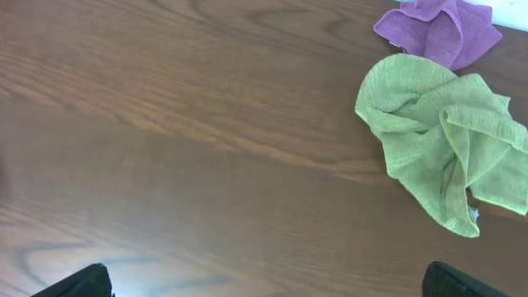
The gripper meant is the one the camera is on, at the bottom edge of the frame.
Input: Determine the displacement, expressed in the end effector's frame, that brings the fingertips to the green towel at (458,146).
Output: right 26.2 cm, down 8.0 cm and forward 33.5 cm
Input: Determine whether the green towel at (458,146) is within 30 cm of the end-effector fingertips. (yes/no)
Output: no
